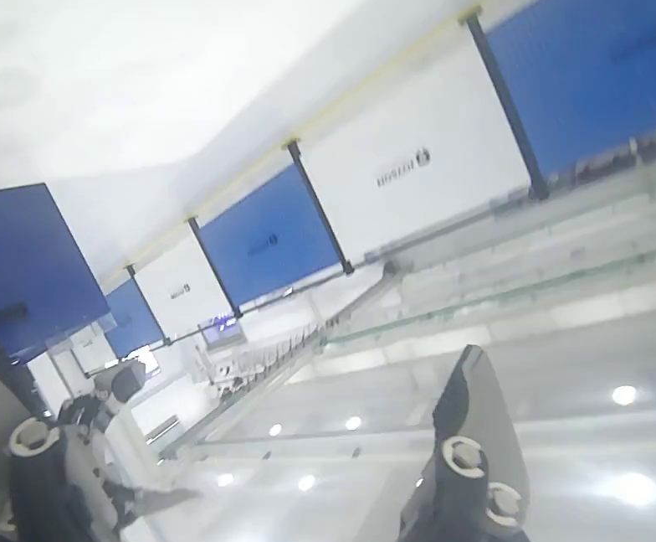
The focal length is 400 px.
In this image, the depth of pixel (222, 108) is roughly 616 mm.
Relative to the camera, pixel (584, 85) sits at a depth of 2663 mm.
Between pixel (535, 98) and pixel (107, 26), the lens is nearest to pixel (107, 26).
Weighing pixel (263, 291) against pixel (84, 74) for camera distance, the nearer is pixel (84, 74).
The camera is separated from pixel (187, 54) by 435 mm.
